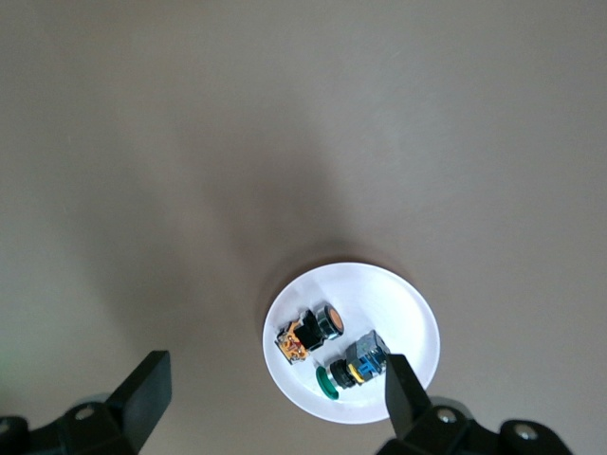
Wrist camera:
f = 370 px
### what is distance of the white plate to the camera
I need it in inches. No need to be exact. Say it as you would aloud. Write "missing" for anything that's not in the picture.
fifteen inches

